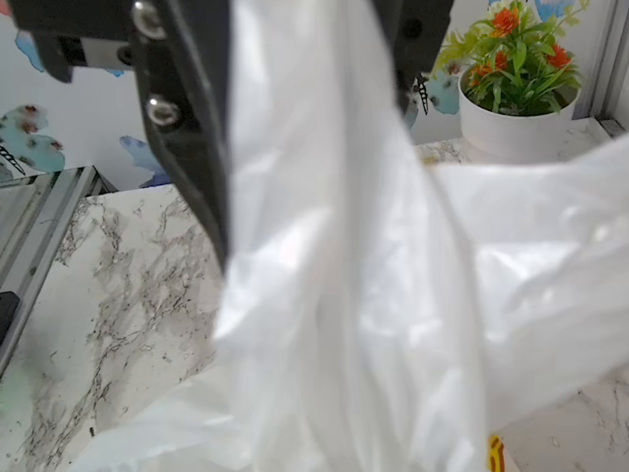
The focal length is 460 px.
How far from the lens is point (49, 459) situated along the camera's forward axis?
1.368ft

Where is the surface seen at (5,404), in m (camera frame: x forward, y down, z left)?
(0.464, 0.141, 0.264)

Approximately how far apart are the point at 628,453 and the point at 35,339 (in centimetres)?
54.7

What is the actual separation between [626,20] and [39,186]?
79.0 centimetres

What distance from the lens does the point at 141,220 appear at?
60.8 centimetres

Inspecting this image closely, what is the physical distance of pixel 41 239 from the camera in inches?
24.09

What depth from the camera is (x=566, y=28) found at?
0.560 metres

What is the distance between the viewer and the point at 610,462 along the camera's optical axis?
30.2 centimetres

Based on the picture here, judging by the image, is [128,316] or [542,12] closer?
[128,316]

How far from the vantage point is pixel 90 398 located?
0.448m

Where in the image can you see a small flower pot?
(517, 124)

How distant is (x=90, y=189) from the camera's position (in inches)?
27.13

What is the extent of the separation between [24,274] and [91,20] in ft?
1.781

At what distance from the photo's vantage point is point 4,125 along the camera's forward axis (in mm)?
661

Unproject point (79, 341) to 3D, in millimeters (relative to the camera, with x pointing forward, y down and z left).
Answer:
(496, 97, 219)

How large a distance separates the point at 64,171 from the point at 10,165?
0.192 feet
